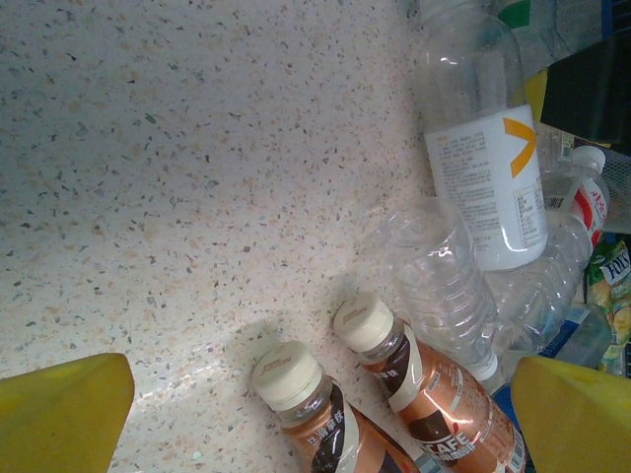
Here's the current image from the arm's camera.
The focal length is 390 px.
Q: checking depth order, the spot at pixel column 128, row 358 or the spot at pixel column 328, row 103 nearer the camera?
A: the spot at pixel column 128, row 358
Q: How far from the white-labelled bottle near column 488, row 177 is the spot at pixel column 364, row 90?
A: roughly 3.7 inches
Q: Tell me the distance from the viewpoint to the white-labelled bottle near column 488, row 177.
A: roughly 9.2 inches
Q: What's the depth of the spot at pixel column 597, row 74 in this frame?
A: roughly 8.9 inches
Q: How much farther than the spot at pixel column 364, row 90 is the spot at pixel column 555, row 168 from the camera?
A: roughly 1.7 inches
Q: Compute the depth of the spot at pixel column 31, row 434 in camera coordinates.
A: roughly 2.5 inches
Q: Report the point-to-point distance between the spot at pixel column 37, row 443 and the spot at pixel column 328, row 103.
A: roughly 7.9 inches
